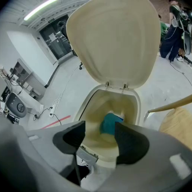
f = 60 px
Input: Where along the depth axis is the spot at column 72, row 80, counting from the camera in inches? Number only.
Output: 46.9
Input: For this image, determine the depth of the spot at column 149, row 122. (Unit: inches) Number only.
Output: 14.4
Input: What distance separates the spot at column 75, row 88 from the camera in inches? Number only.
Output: 38.5
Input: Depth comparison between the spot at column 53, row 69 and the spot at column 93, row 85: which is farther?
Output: spot at column 53, row 69
